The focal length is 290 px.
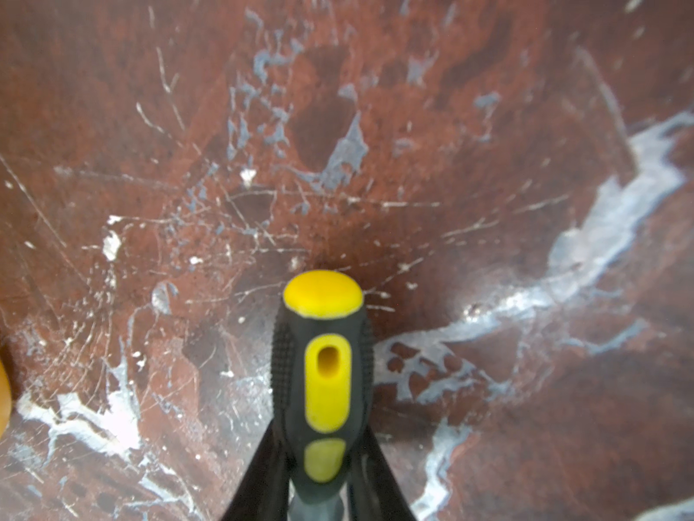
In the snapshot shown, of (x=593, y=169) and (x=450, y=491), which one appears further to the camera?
(x=450, y=491)

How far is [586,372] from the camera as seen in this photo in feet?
0.28

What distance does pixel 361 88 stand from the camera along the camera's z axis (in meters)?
0.07

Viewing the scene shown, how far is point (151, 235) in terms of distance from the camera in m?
0.08

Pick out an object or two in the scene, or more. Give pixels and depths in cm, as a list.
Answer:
- screwdriver [325,361]: 6.4 cm

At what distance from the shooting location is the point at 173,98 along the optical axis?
0.07 meters

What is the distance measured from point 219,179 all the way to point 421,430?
0.09m

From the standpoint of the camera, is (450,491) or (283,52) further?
(450,491)

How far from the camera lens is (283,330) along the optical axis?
63mm

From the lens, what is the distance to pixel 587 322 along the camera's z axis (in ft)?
0.26

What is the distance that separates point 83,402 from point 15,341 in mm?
35

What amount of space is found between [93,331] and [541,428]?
0.488 ft

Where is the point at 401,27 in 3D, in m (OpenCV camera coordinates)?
(0.011, -0.046, 0.064)

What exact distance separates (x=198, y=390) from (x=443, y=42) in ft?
0.39

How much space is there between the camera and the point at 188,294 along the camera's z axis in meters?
0.09

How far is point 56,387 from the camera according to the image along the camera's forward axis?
10.7 cm

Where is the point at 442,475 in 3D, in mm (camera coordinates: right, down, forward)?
(31, 66, 99)
